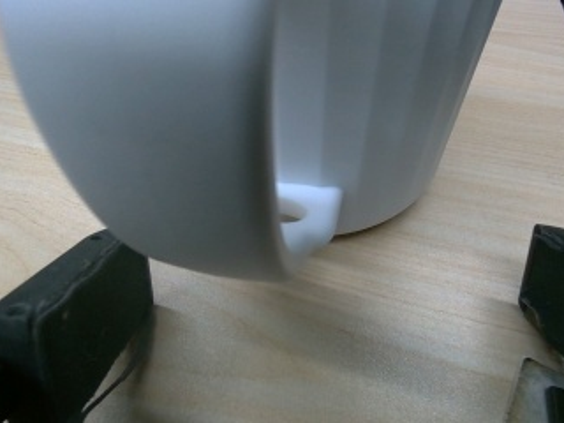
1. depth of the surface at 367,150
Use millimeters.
Approximately 82 mm.
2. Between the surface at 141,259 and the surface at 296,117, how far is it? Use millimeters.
Approximately 44 mm.
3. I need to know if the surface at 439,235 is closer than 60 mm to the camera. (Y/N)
N.
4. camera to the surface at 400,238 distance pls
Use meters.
Approximately 0.111 m.
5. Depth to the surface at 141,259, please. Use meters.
Approximately 0.082 m.
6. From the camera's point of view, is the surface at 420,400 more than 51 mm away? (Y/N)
Y.
